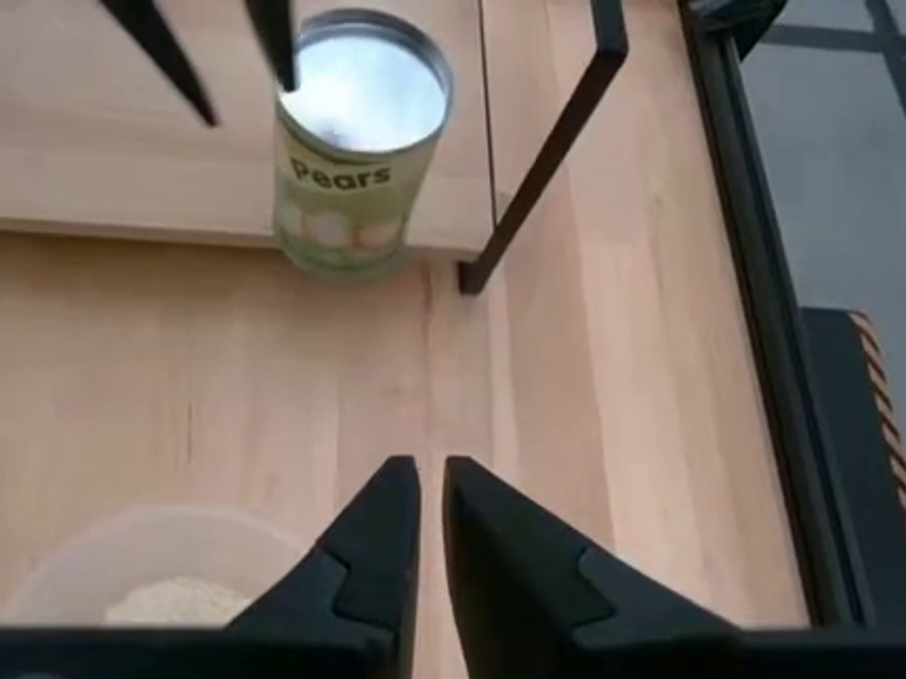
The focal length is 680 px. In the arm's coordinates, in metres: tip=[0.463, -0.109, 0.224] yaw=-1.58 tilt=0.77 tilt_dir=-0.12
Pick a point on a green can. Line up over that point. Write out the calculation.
Green can: pixel (364, 112)
Going straight down, the gripper lands at: (339, 607)
Offset right in the picture ≈ -0.004 m
Offset up in the picture ≈ 0.161 m
Picture right, in the arm's axes = (cos(yaw), sin(yaw)) = (cos(-1.58), sin(-1.58)) = (-0.009, -1.000)
Picture up, in the arm's axes = (-sin(yaw), cos(yaw)) = (1.000, -0.009)
Move = offset right · picture right + offset up · picture up = -0.004 · (-0.009, -1.000) + 0.161 · (1.000, -0.009) = (0.161, 0.003) m
New position = tip + move = (0.463, -0.109) + (0.161, 0.003) = (0.624, -0.106) m
Length of the move = √(0.161² + 0.003²) = 0.161 m
Lined up before the move (within 0.02 m)? 0.161 ≥ 0.02, so no
